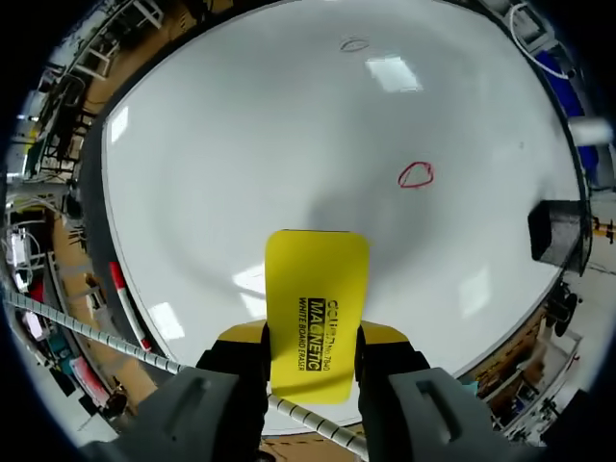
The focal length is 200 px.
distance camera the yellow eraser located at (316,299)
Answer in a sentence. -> From the lens, the yellow eraser located at (316,299) is about 8.6 centimetres away.
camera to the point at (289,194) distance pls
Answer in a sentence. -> The distance between the lens and the point at (289,194) is 16.1 centimetres.
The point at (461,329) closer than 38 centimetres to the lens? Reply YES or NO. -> YES.
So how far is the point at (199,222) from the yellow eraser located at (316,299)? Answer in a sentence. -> The straight-line distance between the point at (199,222) and the yellow eraser located at (316,299) is 13.9 centimetres.
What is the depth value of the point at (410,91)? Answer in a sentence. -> The depth of the point at (410,91) is 14.6 centimetres.
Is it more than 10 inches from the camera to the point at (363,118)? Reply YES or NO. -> NO.
